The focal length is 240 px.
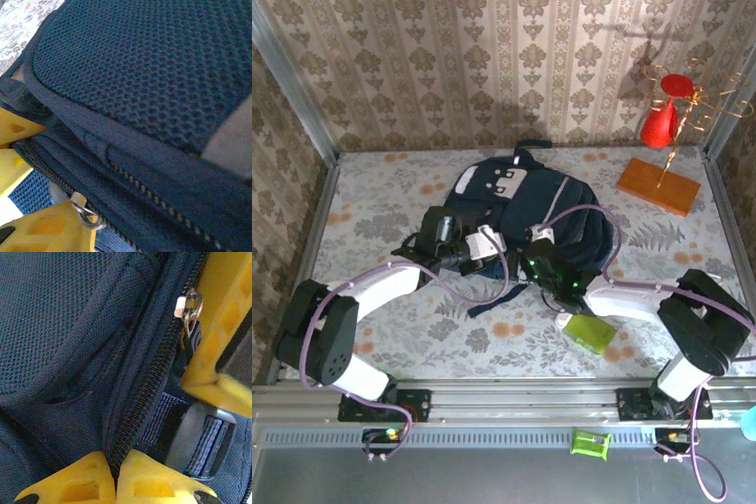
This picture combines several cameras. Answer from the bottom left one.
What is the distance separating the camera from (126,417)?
84 mm

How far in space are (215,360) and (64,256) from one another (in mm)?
67

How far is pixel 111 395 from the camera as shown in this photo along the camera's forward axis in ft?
0.305

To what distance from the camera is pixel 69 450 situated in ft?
0.345

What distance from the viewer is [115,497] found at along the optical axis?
63 millimetres

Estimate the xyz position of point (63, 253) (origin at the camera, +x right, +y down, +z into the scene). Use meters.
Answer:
(-0.024, -0.048, 0.091)

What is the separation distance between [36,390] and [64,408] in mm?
18

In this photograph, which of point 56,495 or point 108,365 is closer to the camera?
point 56,495

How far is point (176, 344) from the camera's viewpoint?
0.275 feet

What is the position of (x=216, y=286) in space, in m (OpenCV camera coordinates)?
(0.027, -0.028, 0.074)

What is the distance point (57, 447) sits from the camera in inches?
4.25

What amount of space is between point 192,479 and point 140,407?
2.6 centimetres

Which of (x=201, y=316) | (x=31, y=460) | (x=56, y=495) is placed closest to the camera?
(x=56, y=495)

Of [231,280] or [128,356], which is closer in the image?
[231,280]

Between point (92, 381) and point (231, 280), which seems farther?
point (92, 381)

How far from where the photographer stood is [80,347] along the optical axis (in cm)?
8.4

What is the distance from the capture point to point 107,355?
0.093 m

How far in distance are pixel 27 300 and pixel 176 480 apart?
3.31 inches

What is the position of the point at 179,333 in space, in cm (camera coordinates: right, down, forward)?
(1.8, -1.5, 8.3)

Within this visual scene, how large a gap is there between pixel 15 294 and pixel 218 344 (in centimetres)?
8.3

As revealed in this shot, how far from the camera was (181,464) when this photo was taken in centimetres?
9.7

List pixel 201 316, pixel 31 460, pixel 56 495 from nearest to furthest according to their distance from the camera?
pixel 56 495
pixel 201 316
pixel 31 460

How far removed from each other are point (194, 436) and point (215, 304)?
49 mm
